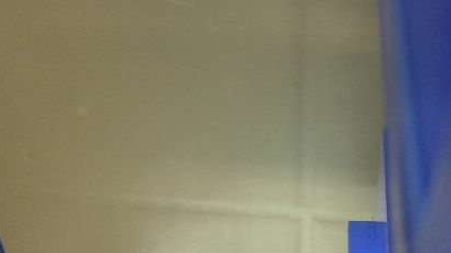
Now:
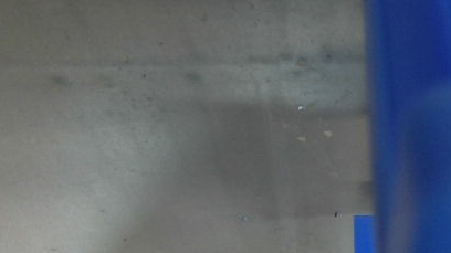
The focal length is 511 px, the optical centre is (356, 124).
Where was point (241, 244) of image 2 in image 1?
out of view
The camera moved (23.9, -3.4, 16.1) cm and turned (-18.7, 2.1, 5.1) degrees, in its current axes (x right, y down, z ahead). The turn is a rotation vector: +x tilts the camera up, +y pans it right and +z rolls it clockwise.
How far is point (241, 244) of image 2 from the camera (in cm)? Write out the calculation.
In image 1: out of view, so can't triangulate
Depth by eye ≈ 35.3 cm
